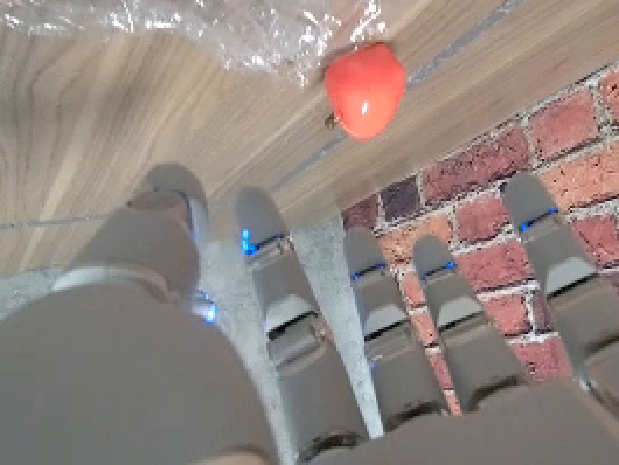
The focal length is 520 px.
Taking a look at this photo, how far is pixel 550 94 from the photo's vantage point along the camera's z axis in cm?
62.7

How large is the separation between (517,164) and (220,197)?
15.35 inches

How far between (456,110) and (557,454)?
559mm

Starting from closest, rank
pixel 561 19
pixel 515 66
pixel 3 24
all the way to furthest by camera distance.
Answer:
pixel 3 24, pixel 561 19, pixel 515 66

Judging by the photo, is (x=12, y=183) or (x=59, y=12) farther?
(x=12, y=183)

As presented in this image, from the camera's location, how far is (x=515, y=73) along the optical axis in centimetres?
52.3

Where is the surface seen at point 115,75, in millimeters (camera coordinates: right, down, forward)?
(-117, -86, 348)

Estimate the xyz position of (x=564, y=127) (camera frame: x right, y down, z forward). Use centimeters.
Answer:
(31.3, -11.6, 62.5)

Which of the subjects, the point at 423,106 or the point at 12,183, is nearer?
the point at 12,183

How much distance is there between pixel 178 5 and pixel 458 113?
14.92 inches

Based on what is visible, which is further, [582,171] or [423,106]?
[582,171]

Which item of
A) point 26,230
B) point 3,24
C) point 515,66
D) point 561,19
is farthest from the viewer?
point 26,230

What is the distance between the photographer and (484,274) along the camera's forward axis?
2.458ft

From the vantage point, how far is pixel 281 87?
0.423m

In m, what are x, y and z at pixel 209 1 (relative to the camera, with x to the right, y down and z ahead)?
(-0.051, -0.110, 0.298)

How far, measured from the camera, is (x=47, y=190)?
0.497 meters

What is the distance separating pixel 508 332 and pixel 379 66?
490mm

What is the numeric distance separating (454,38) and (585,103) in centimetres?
28.2

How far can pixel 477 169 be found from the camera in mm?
736

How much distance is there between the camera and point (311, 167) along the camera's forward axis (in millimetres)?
650

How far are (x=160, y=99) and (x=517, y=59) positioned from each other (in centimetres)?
32.1

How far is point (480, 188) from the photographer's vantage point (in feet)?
2.415

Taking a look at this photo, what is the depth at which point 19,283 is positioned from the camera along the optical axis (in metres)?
0.764
